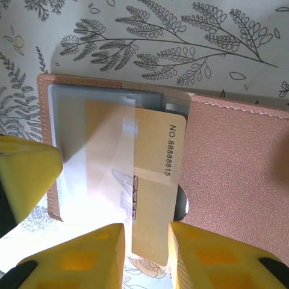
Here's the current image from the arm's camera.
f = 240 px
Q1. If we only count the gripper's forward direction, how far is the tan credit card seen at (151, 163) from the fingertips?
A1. 2.9 centimeters

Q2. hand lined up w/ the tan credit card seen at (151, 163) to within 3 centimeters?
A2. Yep

